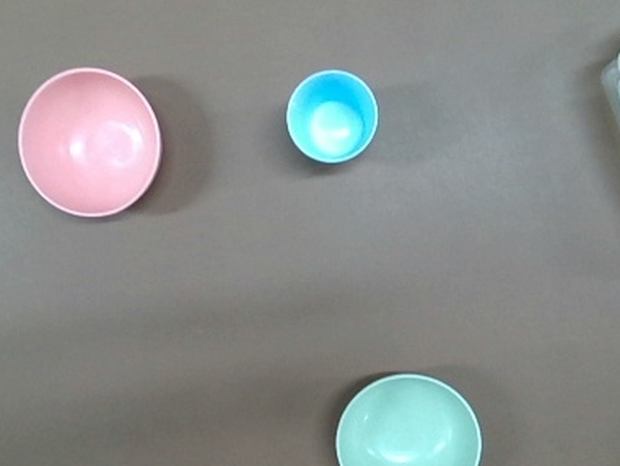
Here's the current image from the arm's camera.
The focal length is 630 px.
Q1. How far does the blue bowl at column 334, row 111 sit from the green bowl at column 409, row 432 (centimeters)? Round it. Spell it out.
A1. thirty-two centimetres

Q2. Set the gripper width for the pink bowl at column 88, row 134: how wide is it (centimeters)? Round it. Spell it out.
A2. thirteen centimetres

Q3. How much is the width of the blue bowl at column 334, row 111 (centimeters)? Round it. Spell it out.
A3. eight centimetres

